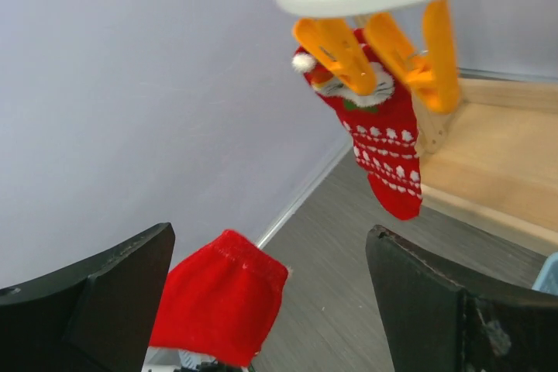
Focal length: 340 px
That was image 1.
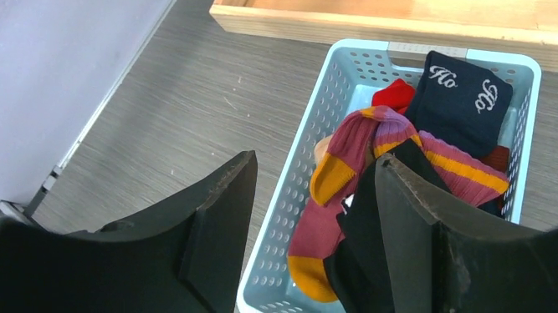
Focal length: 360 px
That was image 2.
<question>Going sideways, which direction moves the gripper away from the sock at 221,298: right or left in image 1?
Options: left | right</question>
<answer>right</answer>
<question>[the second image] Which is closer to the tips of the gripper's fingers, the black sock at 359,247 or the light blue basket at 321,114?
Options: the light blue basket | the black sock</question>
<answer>the black sock</answer>
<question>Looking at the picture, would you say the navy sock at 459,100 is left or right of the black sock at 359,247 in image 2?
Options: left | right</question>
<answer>right</answer>
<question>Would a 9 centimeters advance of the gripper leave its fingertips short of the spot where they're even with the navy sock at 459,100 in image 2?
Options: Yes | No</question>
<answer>Yes</answer>
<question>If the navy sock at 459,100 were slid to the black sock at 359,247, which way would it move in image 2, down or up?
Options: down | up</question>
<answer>down</answer>
